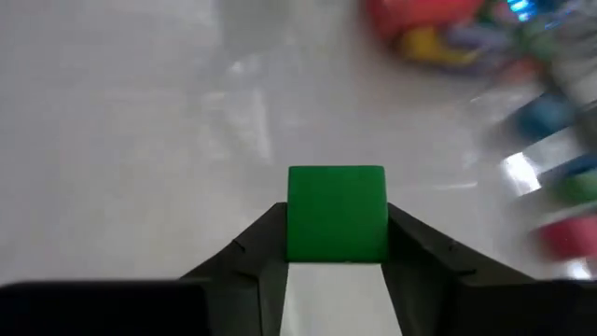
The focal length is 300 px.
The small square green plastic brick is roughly 30 mm across.
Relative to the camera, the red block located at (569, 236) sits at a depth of 238 mm.
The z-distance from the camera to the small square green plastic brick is 88 mm.
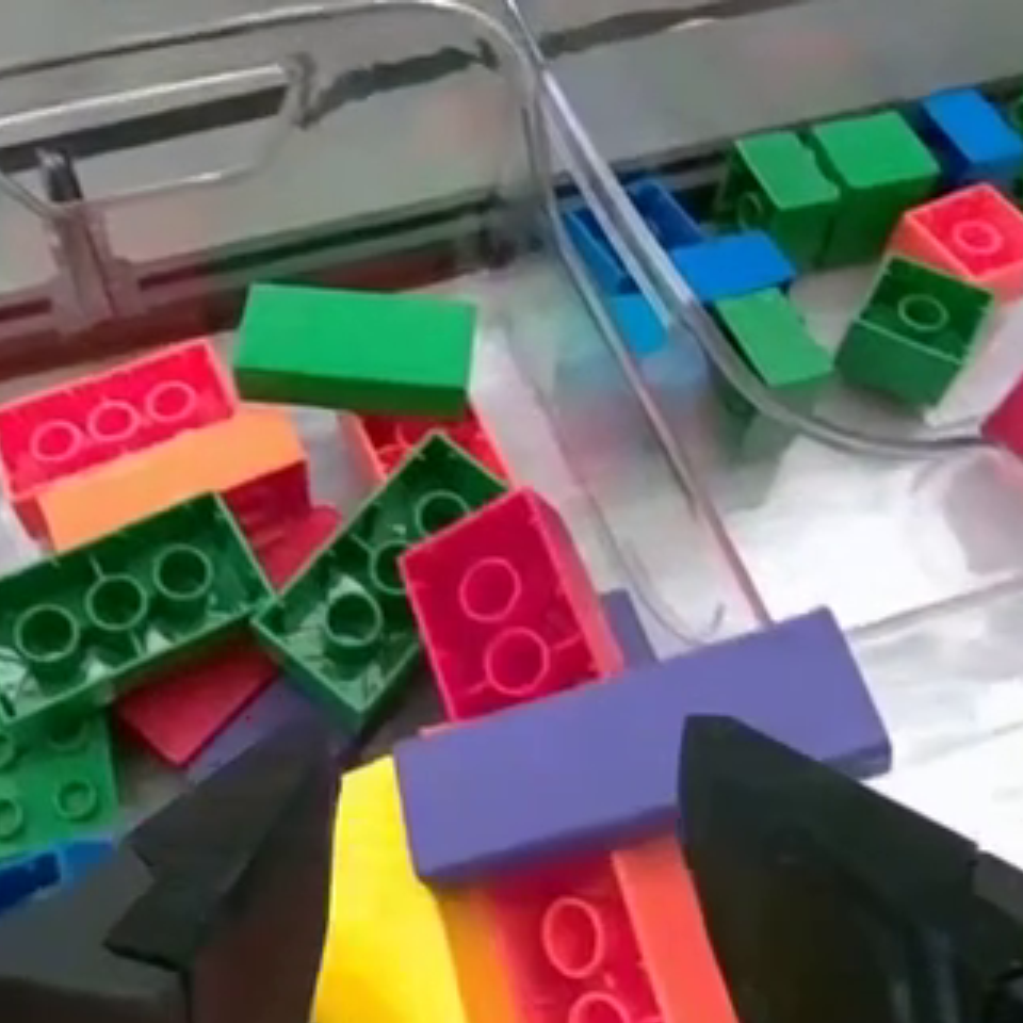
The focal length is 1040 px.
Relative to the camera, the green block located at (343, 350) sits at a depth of 266 mm.
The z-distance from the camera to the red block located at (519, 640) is 198 mm.
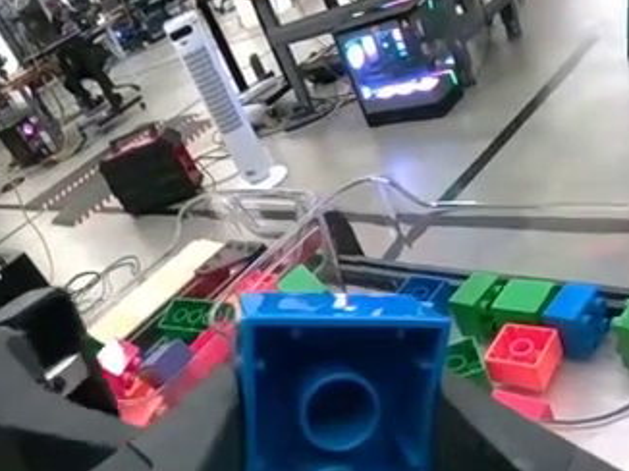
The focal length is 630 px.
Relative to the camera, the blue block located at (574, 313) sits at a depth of 355 mm.
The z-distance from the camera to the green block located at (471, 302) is 405 mm.
